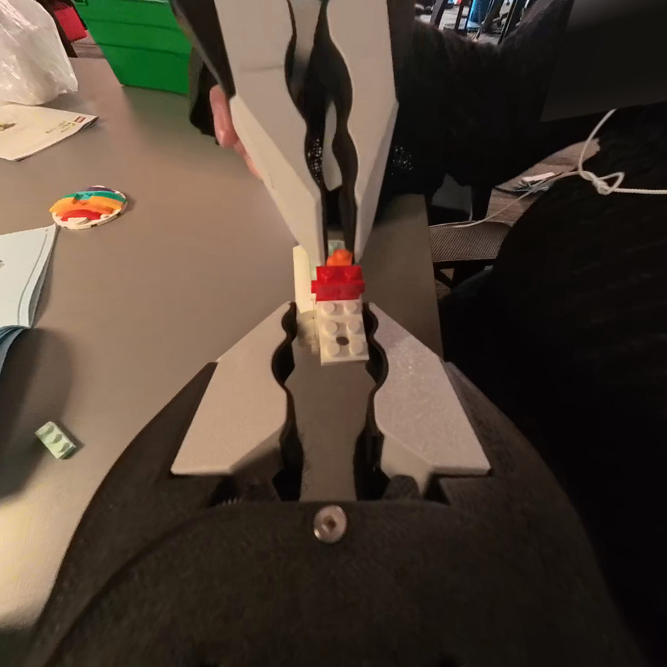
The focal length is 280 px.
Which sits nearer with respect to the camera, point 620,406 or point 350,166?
point 350,166

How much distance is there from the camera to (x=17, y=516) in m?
0.136

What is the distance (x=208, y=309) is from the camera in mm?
211

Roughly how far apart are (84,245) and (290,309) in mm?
246

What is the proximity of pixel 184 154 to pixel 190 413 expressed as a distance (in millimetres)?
391

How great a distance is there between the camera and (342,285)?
9.6cm

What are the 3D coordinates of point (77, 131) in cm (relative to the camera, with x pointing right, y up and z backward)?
(-34.2, 27.1, -37.5)

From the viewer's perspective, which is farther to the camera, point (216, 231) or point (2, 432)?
point (216, 231)

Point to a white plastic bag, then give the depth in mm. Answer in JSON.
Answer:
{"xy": [29, 61], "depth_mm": 370}

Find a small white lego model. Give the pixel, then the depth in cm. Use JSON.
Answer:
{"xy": [341, 334], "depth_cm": 9.7}

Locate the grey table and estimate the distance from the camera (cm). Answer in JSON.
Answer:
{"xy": [162, 288], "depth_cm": 22.1}

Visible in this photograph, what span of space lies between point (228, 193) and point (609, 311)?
327 mm

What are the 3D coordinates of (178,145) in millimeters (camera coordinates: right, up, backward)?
(-198, 240, -357)

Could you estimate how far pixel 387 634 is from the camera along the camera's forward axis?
0.039 m

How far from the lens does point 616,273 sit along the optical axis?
0.474 feet

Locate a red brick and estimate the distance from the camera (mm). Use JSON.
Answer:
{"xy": [338, 282], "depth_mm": 96}

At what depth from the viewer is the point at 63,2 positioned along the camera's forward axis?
2.789 meters

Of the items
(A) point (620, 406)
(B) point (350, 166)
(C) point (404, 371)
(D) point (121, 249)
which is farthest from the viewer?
(D) point (121, 249)

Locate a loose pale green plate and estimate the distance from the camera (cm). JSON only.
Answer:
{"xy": [56, 439], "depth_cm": 15.2}

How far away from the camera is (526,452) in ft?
0.218

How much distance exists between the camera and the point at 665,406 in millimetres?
121

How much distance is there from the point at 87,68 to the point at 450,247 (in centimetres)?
74.4
